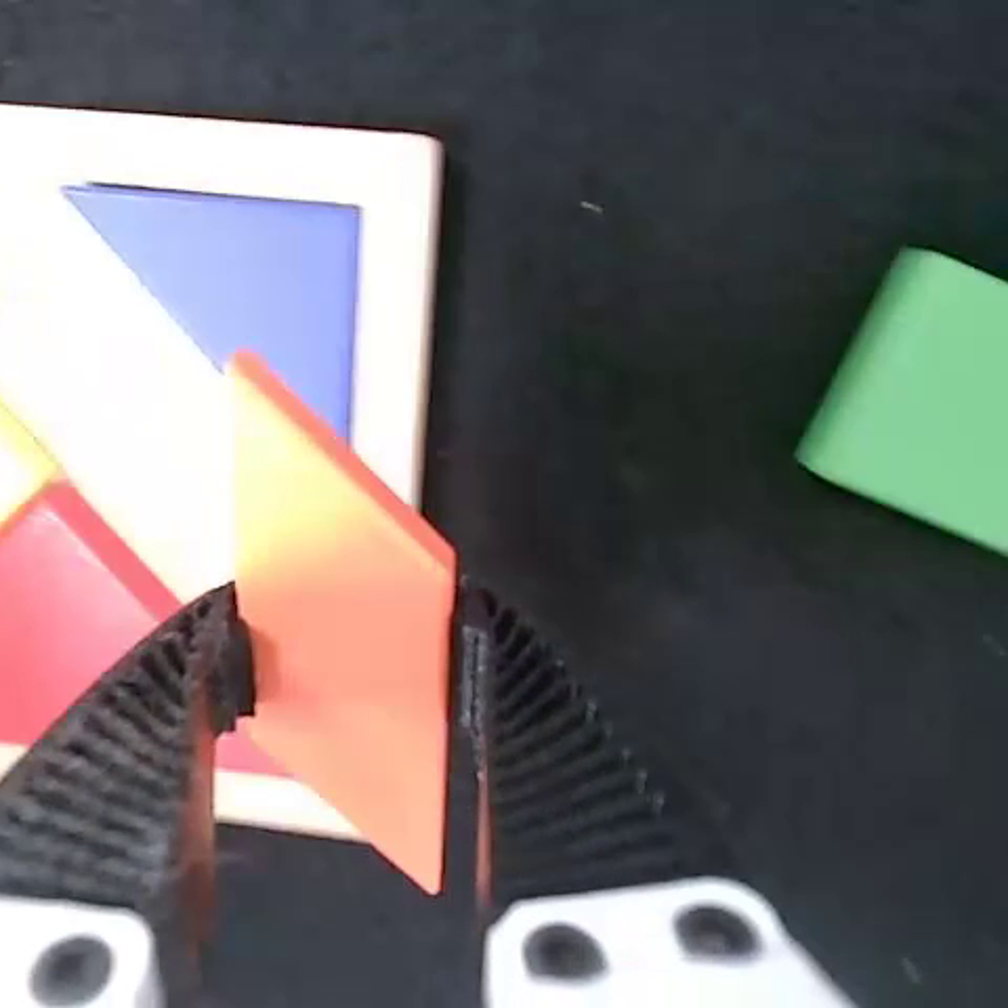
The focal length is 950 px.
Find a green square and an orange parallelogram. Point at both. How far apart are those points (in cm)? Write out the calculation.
Green square: pixel (950, 402), depth ≈ 14.2 cm
Orange parallelogram: pixel (337, 610), depth ≈ 12.3 cm
Offset across the image ≈ 9.4 cm
Depth offset = 14.2 − 12.3 = 1.9 cm
Distance = √(offset across the image² + depth offset²) = √(9.4² + 1.9²) = 9.6 cm
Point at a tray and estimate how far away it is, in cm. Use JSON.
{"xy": [402, 318], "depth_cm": 14.9}
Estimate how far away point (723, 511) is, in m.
0.158
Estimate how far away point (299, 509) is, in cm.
11.9
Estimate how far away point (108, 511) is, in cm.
16.7
